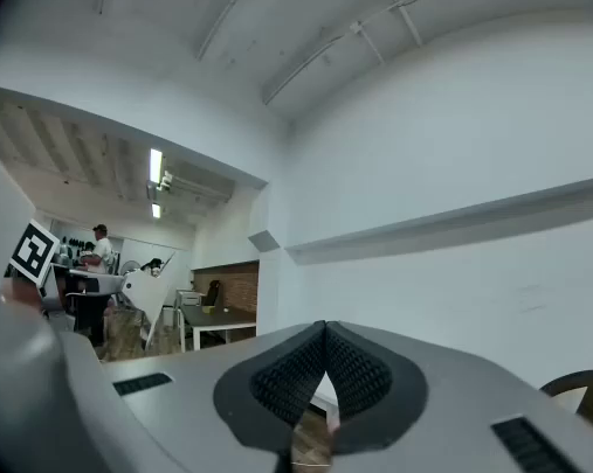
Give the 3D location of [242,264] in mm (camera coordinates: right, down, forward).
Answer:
(-884, 457, 2869)

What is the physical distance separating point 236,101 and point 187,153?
35.78 inches

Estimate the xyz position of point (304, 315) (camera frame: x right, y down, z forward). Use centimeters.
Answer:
(6.3, 74.0, 156.9)

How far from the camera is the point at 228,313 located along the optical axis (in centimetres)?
232.4

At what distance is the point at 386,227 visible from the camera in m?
1.04

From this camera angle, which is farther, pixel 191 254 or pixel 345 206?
pixel 191 254

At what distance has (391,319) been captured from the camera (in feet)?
3.21

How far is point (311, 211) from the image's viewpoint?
1.53 meters

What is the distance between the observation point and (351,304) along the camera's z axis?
4.037 feet

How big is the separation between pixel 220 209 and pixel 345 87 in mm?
3615

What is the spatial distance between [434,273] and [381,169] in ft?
2.50

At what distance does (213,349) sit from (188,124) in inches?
76.30

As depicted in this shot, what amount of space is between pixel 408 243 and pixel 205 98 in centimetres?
229.7

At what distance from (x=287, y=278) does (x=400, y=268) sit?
1033 millimetres

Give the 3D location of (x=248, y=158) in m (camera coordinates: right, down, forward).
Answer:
(-0.510, -0.803, 1.738)

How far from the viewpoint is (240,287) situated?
9.317ft

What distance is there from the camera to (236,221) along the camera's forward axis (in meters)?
3.09

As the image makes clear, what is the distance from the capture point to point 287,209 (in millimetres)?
1831

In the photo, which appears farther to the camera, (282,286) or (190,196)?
(190,196)

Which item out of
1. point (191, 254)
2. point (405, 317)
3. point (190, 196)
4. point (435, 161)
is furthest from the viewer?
point (191, 254)

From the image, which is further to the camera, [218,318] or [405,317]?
[218,318]

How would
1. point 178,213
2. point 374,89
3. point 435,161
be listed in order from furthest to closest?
point 178,213 > point 374,89 > point 435,161

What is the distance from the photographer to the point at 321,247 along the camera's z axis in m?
1.59
